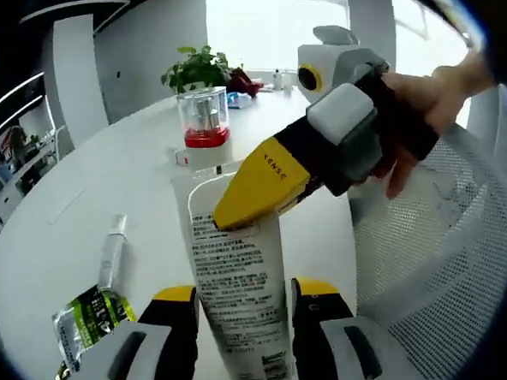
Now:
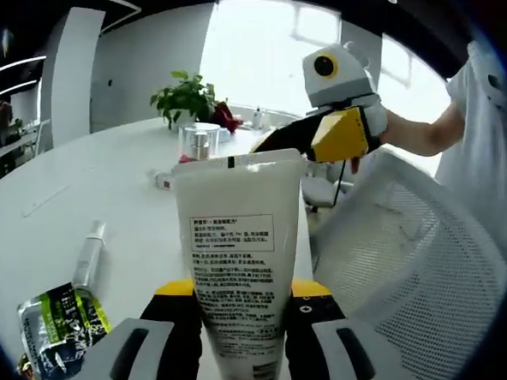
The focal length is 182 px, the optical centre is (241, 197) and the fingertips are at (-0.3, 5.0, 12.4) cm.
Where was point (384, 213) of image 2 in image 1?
[417, 171]
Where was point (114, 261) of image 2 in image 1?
[138, 255]
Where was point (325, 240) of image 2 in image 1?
[365, 203]
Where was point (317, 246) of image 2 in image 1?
[358, 210]
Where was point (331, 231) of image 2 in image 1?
[371, 193]
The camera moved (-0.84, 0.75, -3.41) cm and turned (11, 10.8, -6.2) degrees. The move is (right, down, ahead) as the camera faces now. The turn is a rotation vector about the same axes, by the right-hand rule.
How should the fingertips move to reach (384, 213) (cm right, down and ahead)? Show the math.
Match in image 1: (417, 171)
Lens distortion: too large to triangulate
Estimated depth ~ 19.4 cm
Right of the camera ~ 20.1 cm
Down from the camera ~ 2.2 cm
Offset = (right, down, depth) - fingertips = (20.1, 2.2, 19.4) - (-0.3, 5.0, 12.4) = (20.4, -2.8, 7.0) cm
Would the fingertips close on that exact spot? no
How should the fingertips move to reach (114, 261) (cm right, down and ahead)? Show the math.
Match in image 1: (138, 255)
Lens distortion: too large to triangulate
Estimated depth ~ 19.3 cm
Right of the camera ~ -17.3 cm
Down from the camera ~ 8.7 cm
Offset = (right, down, depth) - fingertips = (-17.3, 8.7, 19.3) - (-0.3, 5.0, 12.4) = (-17.0, 3.7, 6.9) cm
Would the fingertips close on that exact spot? no
